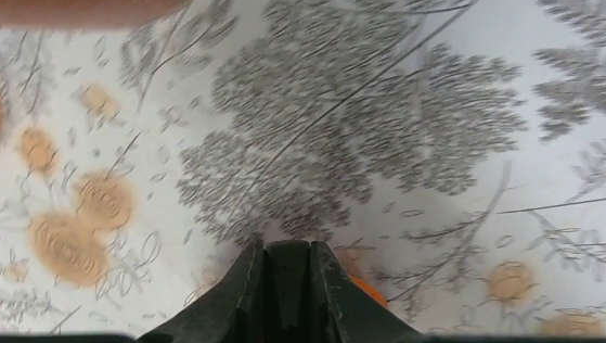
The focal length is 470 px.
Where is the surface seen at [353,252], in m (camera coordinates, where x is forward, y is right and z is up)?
(0.208, 0.022, -0.036)

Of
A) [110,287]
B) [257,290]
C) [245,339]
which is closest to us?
[245,339]

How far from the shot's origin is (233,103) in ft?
0.624

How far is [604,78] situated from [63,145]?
8.66 inches

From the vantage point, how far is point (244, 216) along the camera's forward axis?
0.691 ft

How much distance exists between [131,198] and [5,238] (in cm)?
8.7

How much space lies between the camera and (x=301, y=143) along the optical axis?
19.2 cm

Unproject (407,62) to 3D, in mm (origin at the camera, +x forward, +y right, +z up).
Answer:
(171, 37, 39)

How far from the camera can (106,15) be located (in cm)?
13.7

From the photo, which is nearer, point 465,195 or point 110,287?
point 465,195

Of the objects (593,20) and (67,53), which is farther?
(67,53)

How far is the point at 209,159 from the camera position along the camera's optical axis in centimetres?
20.2

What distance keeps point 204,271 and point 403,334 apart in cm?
16.7

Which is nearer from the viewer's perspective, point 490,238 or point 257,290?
point 257,290

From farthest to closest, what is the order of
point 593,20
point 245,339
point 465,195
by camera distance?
1. point 465,195
2. point 593,20
3. point 245,339

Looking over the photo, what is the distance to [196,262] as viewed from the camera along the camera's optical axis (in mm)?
227

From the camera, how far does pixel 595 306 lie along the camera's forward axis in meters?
0.196

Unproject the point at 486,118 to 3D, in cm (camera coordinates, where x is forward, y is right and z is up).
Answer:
(17.4, 6.7, 1.9)

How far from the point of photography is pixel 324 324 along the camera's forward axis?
3.35 inches

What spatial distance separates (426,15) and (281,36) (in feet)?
0.171

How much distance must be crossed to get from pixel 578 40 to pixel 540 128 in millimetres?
31

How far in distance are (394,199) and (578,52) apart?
82mm

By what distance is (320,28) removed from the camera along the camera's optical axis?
17.2 cm
